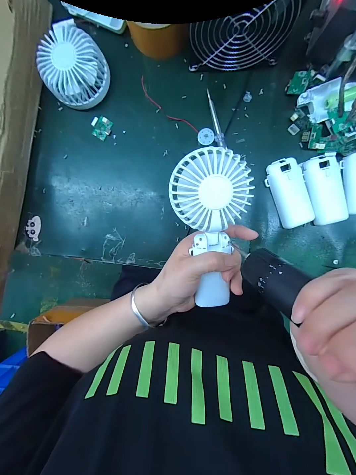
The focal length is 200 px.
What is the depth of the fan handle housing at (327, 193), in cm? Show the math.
Opposite edges: (318, 155), (333, 223)
Actual size ≈ 9.6 cm
Size in the image = √((333 − 318)² + (223 − 155)²) = 70 px
Depth = focal length × actual size / size in the image = 200 × 9.6 / 70 = 27.4 cm
